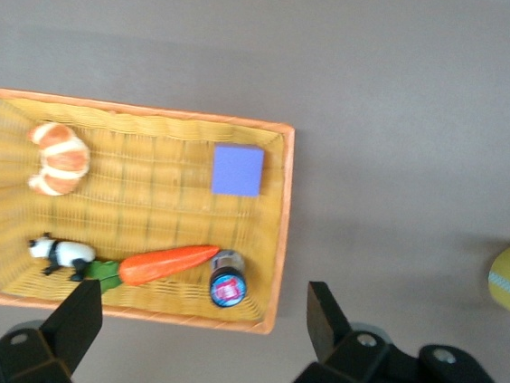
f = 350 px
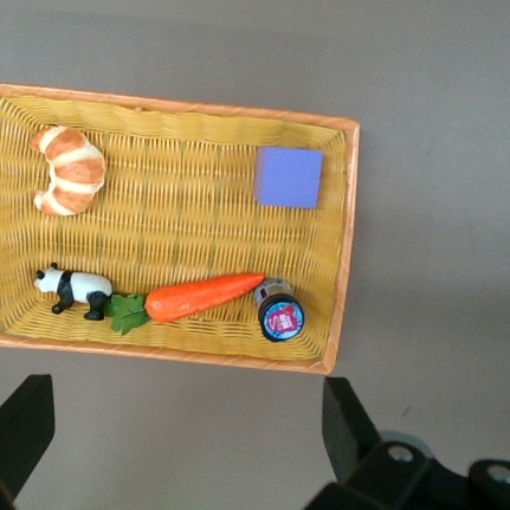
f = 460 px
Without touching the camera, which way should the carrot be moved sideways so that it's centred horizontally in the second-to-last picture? right
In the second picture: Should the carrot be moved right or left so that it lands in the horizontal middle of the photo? right
